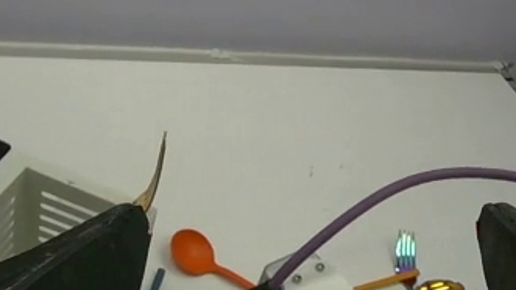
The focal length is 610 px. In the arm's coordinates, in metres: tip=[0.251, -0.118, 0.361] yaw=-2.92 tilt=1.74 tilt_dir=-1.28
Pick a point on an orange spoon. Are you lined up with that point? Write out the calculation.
Orange spoon: pixel (195, 251)
Where the gripper would land if lowered vertically: below the picture
Gap right in the picture ≈ -0.001 m
Gap up in the picture ≈ 0.250 m
Picture right, in the arm's axes = (cos(yaw), sin(yaw)) = (cos(-2.92), sin(-2.92)) = (-0.976, -0.220)
Picture up, in the arm's axes = (-sin(yaw), cos(yaw)) = (0.220, -0.976)
Move = gap right × picture right + gap up × picture up = -0.001 × (-0.976, -0.220) + 0.250 × (0.220, -0.976) = (0.056, -0.244) m
Target = tip + move = (0.251, -0.118) + (0.056, -0.244) = (0.307, -0.362) m
Distance to move = √(0.056² + (-0.244)²) = 0.250 m
Lined up (within 0.02 m)? 0.250 ≥ 0.02, so no
